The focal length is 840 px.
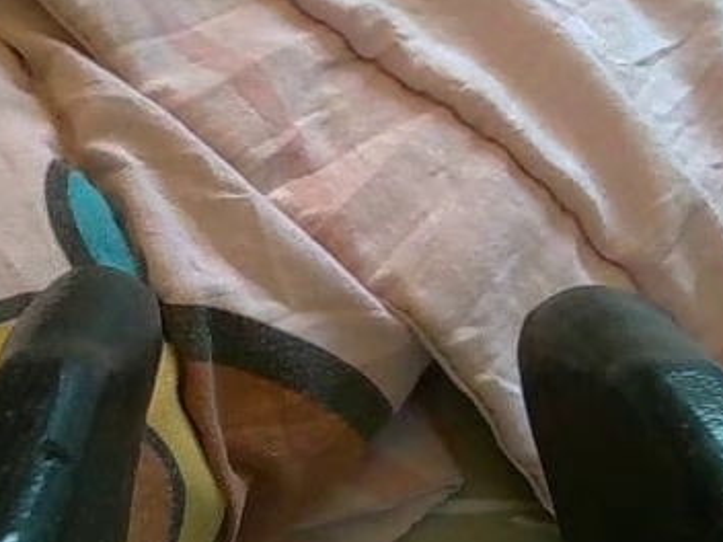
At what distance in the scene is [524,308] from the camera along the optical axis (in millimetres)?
188

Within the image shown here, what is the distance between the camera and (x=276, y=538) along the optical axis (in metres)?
0.188

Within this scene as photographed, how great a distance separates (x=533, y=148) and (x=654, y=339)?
0.119 meters

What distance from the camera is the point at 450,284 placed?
17.7 centimetres

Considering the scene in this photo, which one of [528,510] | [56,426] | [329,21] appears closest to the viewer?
[56,426]

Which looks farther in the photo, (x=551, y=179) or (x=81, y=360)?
(x=551, y=179)

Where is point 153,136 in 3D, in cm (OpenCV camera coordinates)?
(-4.1, -2.6, 15.8)

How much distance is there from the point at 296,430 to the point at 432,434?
49 mm

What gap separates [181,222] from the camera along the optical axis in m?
0.154

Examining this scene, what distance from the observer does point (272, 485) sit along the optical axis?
16.0 centimetres

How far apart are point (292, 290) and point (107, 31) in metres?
0.064

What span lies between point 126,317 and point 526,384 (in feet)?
0.165

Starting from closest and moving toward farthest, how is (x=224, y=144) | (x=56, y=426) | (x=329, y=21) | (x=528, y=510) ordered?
(x=56, y=426), (x=224, y=144), (x=329, y=21), (x=528, y=510)

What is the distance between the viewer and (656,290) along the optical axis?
8.09 inches

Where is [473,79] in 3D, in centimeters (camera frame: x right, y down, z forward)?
(2.6, -4.5, 19.6)

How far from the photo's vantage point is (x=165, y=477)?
0.139 meters

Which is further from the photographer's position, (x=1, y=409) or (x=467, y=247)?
(x=467, y=247)

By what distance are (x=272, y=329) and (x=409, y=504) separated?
7.1 centimetres

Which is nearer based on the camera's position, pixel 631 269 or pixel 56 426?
pixel 56 426

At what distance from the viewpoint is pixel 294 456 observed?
162mm

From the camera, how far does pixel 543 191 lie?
19.7 cm

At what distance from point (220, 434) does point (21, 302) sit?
43mm

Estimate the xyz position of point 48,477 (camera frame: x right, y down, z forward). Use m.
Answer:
(-0.024, 0.016, 0.060)
